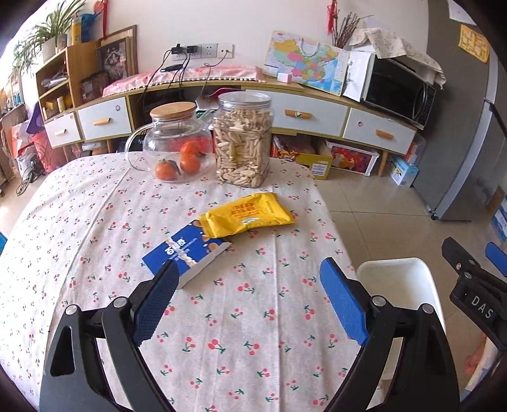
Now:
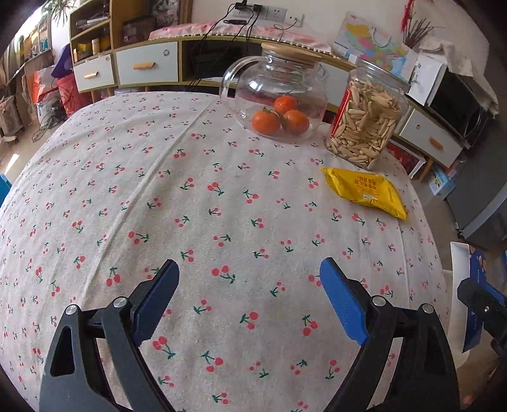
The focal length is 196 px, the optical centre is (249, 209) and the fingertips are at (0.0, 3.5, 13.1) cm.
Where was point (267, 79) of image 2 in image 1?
[157, 139]
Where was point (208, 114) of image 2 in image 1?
[131, 171]
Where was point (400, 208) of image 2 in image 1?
[283, 215]
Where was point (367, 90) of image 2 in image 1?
[224, 124]
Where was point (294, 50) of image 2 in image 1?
[170, 111]
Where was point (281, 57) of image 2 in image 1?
[163, 120]
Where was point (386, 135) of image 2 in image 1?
[256, 154]
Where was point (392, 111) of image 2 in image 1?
[251, 133]
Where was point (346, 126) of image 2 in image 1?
[221, 158]
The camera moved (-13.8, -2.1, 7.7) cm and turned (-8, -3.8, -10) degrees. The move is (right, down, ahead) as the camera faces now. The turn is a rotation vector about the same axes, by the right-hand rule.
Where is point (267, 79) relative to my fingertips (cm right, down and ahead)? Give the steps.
Same point in image 1: (157, 139)
Lens distortion: too large to triangulate
Estimated depth ≈ 20.7 cm
Right of the camera ≈ 2.2 cm
Down from the camera ≈ -16.4 cm
Offset = (right, down, depth) − fingertips = (2.2, -16.4, 20.7) − (0.0, 3.5, 13.1) = (2.2, -19.9, 7.6) cm
Between the fingers? no
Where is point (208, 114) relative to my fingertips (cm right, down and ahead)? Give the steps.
Same point in image 1: (131, 171)
Lens distortion: too large to triangulate
Estimated depth ≈ 27.2 cm
Right of the camera ≈ -6.4 cm
Down from the camera ≈ -14.8 cm
Offset = (right, down, depth) − fingertips = (-6.4, -14.8, 27.2) − (0.0, 3.5, 13.1) = (-6.4, -18.3, 14.1) cm
Between the fingers? no
